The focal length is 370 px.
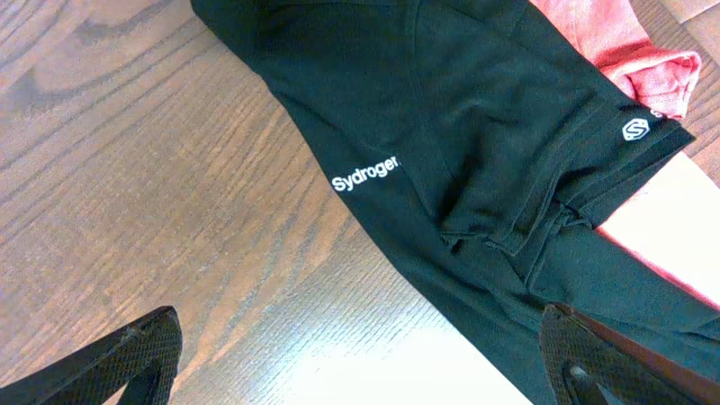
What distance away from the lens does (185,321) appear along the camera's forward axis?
0.307 metres

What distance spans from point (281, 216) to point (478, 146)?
17.2cm

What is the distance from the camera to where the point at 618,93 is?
0.289 meters

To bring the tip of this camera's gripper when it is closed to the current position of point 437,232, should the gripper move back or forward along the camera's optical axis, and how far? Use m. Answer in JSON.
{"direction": "forward", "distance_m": 0.207}

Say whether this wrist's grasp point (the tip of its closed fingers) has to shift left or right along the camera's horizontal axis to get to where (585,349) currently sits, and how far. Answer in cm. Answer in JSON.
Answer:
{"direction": "right", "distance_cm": 4.7}

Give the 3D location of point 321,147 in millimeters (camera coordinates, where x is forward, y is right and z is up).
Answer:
(306, -30, 44)

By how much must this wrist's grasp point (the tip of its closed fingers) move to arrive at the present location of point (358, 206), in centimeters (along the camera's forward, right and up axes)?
(21.2, 0.2, 3.0)

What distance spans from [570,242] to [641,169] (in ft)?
0.279

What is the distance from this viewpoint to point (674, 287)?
0.289 meters

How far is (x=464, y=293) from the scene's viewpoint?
11.79 inches

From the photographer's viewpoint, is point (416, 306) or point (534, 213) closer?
point (534, 213)

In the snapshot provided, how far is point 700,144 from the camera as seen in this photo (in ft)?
1.043

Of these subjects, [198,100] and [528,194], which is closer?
[528,194]

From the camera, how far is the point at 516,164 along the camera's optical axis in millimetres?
289

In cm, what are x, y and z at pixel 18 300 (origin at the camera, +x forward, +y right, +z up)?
(30.4, -28.4, -8.4)

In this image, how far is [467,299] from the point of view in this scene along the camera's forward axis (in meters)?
0.300

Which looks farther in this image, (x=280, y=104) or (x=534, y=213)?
(x=280, y=104)

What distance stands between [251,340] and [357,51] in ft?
0.842

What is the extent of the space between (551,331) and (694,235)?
1.042 feet

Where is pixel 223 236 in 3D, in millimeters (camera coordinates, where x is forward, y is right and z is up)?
(308, -113, -30)

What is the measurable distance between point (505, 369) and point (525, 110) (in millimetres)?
216

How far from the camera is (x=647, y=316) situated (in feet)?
0.954

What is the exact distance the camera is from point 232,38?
0.990 ft

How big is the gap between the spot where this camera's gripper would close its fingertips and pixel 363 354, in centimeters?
23.7

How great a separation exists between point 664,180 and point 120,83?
18.28 inches
